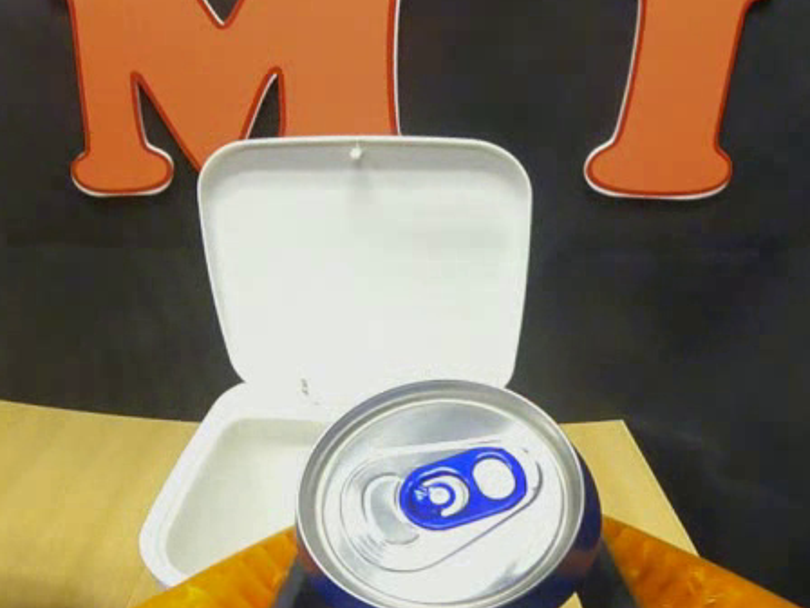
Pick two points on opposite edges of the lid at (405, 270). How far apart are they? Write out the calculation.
Real size ≈ 18.7 cm
Edges: (208, 270), (525, 270)
Apparent size = 525 − 208 = 317 px
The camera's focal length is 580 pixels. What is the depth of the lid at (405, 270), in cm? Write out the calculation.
Distance from the camera = focal length × real size ÷ apparent size = 580 × 18.7 ÷ 317 = 34.2 cm
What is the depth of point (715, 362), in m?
0.638
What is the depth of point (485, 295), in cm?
33.8
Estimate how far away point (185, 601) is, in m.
0.095
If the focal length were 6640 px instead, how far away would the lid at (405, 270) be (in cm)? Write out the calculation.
Distance from the camera = focal length × real size ÷ apparent size = 6640 × 18.7 ÷ 317 = 391.7 cm
